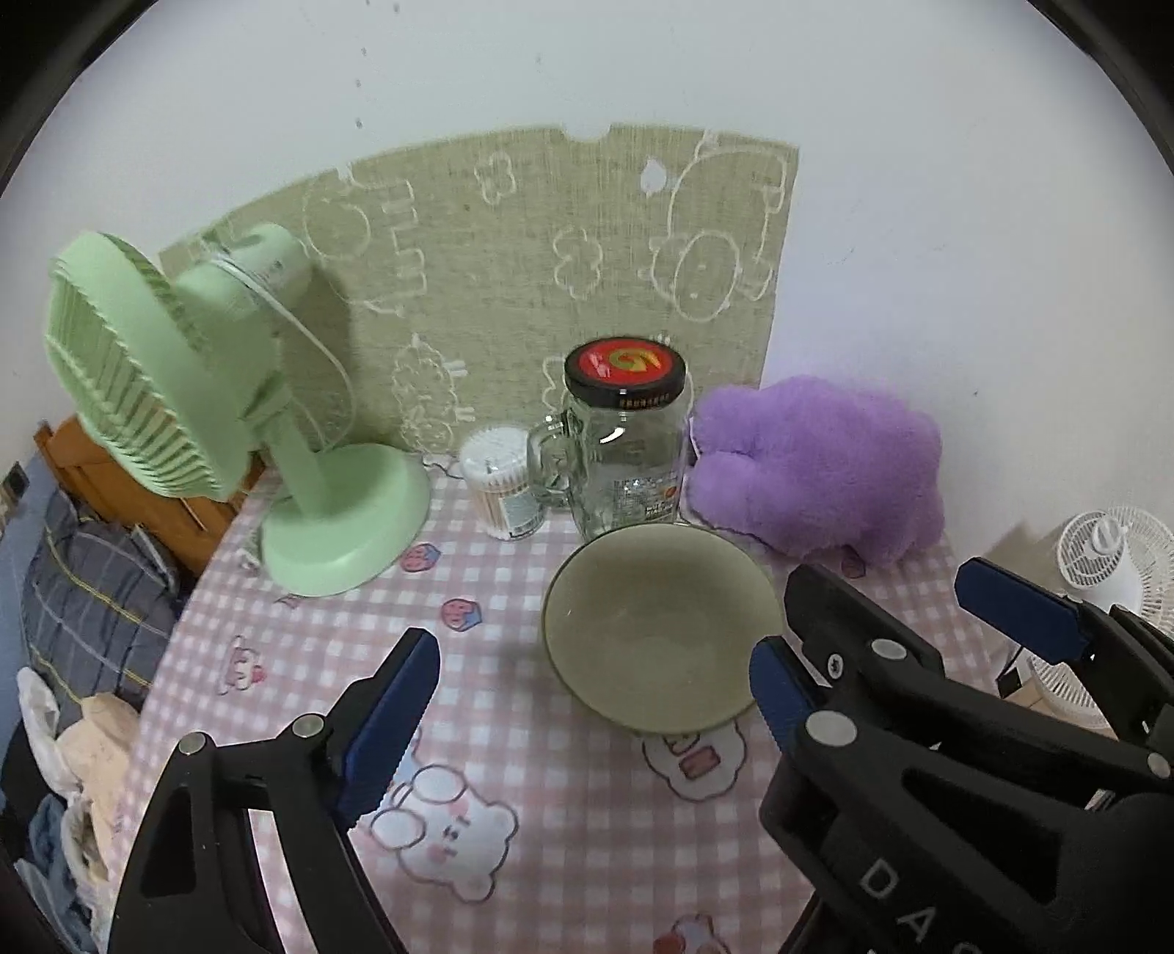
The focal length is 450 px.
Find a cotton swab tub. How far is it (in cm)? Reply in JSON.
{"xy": [500, 478], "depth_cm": 30.1}
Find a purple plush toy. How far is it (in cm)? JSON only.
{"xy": [814, 462], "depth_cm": 28.9}
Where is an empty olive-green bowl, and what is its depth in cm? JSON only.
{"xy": [657, 623], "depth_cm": 26.3}
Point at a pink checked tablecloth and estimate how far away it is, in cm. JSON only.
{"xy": [512, 732], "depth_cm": 24.7}
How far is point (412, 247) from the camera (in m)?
0.278
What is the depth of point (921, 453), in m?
0.278
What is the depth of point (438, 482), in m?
0.393
